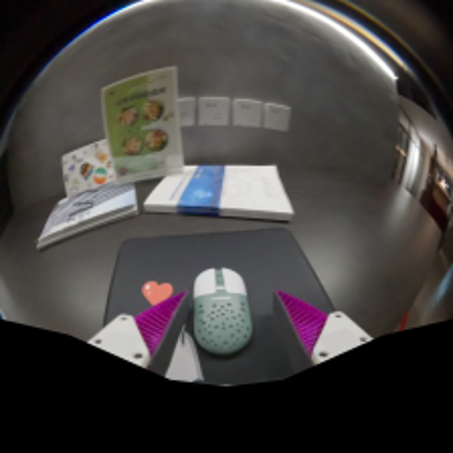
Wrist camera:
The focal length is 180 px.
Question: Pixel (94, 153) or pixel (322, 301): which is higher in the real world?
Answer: Pixel (94, 153)

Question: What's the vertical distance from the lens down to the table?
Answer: 7.9 in

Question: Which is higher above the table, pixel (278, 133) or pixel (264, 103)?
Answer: Pixel (264, 103)

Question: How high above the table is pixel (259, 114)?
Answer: 7.6 in

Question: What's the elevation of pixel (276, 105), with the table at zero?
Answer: 9.2 in

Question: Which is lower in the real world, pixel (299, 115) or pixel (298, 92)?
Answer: Pixel (299, 115)

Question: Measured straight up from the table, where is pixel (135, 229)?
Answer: 0.0 in

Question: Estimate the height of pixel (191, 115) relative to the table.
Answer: 7.0 in

